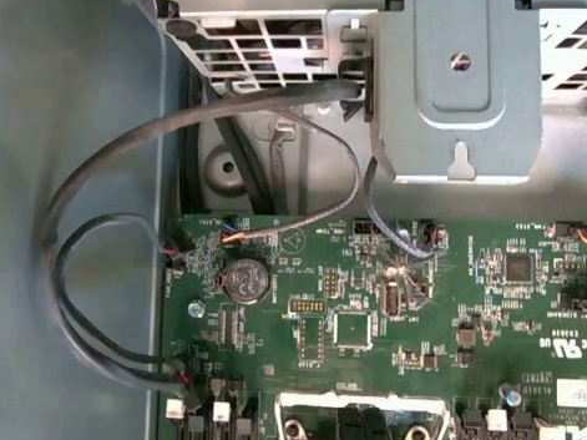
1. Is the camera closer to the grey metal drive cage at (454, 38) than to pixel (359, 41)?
Yes.
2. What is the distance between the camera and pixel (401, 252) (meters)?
Looks like 0.226 meters.
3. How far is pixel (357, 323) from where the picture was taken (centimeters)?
Its depth is about 22.7 centimeters.
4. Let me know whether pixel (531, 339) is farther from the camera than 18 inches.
No.
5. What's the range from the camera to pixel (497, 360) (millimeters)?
About 221 millimeters from the camera.
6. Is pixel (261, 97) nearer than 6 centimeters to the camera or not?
No.
